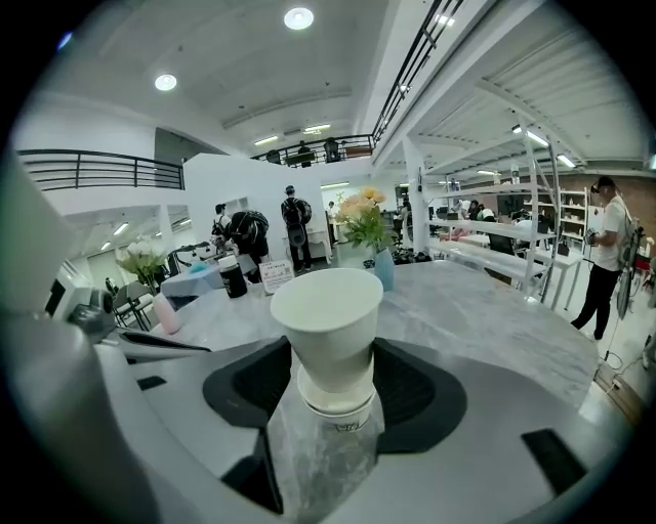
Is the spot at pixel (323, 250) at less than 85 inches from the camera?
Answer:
no
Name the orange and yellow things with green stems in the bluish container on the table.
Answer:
Flowers in a vase
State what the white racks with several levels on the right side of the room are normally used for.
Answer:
They are normally used for storing or displaying items.
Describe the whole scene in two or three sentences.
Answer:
A gripper with dark pads is positioned around white paper cups at a marble-patterned table. Flowers, a small sign and a dark bottle-like container are also on the table. Behind it is a bright, open indoor space with several people, white shelving and an upper level with black railings.
